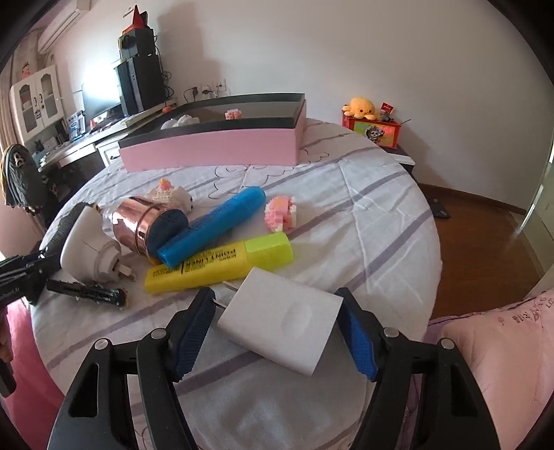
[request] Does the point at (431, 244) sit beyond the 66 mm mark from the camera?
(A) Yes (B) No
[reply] A
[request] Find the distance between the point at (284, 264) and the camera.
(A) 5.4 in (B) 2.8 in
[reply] A
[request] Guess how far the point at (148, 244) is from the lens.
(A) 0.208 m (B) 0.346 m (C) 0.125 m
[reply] C
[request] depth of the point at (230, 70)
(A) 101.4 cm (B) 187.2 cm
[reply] A
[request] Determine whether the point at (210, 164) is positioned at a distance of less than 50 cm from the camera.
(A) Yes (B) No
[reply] A
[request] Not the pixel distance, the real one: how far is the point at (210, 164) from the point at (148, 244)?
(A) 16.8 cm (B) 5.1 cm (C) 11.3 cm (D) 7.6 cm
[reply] A
